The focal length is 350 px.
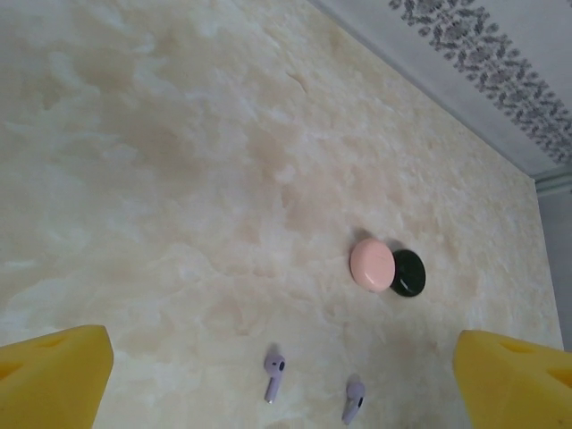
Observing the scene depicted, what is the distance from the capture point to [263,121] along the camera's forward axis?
30.6 centimetres

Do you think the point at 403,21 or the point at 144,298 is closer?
the point at 144,298

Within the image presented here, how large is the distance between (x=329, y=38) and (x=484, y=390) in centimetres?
39.6

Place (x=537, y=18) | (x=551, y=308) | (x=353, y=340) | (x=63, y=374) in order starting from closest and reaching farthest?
(x=63, y=374), (x=353, y=340), (x=537, y=18), (x=551, y=308)

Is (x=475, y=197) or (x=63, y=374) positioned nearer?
(x=63, y=374)

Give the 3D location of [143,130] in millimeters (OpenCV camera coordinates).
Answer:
(-93, -59, 239)

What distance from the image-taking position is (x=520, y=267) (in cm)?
55.5

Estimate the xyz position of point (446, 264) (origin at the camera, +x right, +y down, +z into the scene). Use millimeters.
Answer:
(203, 57, 426)

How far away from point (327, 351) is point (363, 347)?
0.04 metres

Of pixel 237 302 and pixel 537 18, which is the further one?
pixel 537 18

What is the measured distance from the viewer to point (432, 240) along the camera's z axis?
0.42 metres

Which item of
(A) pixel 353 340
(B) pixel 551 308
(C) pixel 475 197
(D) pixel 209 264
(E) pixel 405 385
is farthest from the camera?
(B) pixel 551 308

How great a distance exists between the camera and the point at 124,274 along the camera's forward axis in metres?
0.21

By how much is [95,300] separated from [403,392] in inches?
11.14

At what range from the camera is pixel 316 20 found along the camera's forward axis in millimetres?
389

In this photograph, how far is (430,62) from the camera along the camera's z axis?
0.49m

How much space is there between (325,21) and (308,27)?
0.116 ft

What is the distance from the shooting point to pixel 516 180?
635 mm

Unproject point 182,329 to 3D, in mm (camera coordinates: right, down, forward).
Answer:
(-62, 71, 223)

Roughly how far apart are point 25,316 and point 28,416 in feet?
0.47

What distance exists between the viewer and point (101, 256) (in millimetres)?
206

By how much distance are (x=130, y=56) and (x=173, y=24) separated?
5.3 cm

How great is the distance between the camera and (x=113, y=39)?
0.794 feet
